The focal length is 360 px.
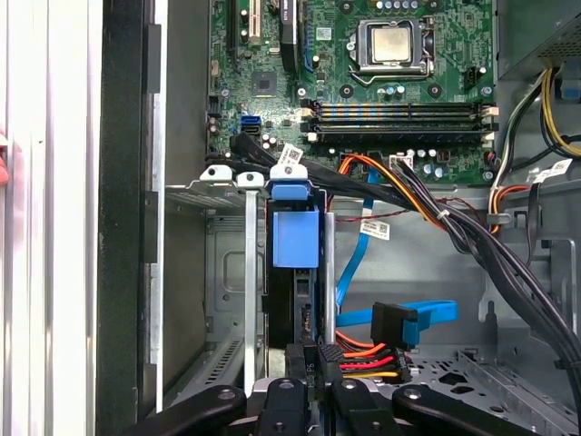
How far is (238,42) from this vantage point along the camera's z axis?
0.32m

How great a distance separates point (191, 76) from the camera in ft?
0.83

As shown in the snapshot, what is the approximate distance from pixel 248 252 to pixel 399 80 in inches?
8.88

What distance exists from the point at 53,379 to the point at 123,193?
0.930 feet

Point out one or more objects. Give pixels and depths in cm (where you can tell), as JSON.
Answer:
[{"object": "disk", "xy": [296, 237], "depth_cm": 16.9}, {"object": "cage rails", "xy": [251, 273], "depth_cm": 17.1}, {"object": "blue data cable", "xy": [412, 334]}, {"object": "red-yellow-black power plug", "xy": [367, 363], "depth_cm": 17.1}]

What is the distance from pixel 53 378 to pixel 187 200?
0.25m

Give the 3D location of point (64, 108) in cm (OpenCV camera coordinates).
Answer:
(-21.7, -11.1, 34.4)

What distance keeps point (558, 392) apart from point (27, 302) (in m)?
0.44

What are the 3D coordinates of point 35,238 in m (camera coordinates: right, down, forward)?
(-0.242, 0.015, 0.340)

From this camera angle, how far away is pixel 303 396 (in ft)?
0.34

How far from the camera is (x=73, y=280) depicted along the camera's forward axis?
13.27 inches

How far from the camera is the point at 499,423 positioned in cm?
8.8

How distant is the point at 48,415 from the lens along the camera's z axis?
0.33 meters

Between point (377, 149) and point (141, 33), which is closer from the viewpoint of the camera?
point (141, 33)

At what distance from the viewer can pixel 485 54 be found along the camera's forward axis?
0.31 meters

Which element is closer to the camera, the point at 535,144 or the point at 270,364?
the point at 270,364

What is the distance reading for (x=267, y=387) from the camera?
0.11 m

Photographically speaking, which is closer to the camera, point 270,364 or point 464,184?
point 270,364
